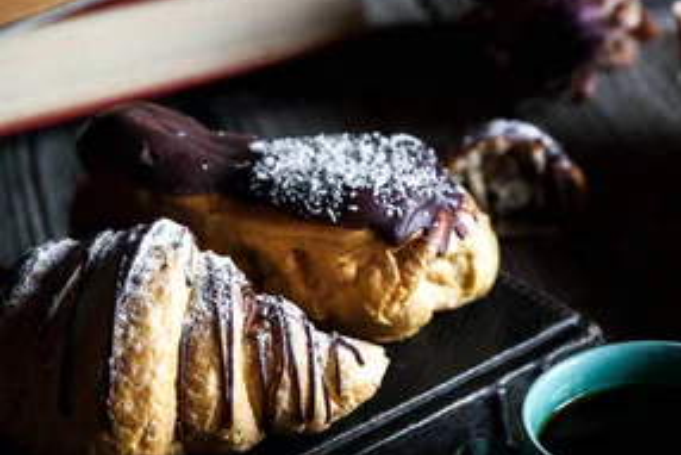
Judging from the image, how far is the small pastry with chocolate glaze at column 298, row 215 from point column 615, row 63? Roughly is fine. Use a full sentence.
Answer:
As the crow flies, the small pastry with chocolate glaze at column 298, row 215 to point column 615, row 63 is 27 centimetres.
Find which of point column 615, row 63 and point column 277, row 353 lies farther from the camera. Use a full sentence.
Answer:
Of the pair point column 615, row 63 and point column 277, row 353, the one farther out is point column 615, row 63.
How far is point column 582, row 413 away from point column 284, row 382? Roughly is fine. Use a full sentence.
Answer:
distance from point column 582, row 413 to point column 284, row 382 is roughly 9 centimetres
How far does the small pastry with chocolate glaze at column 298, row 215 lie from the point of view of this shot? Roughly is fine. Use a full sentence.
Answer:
The photo places the small pastry with chocolate glaze at column 298, row 215 at a depth of 81 centimetres.
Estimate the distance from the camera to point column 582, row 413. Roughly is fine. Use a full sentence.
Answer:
From the lens, point column 582, row 413 is about 75 centimetres away.
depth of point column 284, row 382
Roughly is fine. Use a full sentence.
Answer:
The depth of point column 284, row 382 is 75 centimetres.
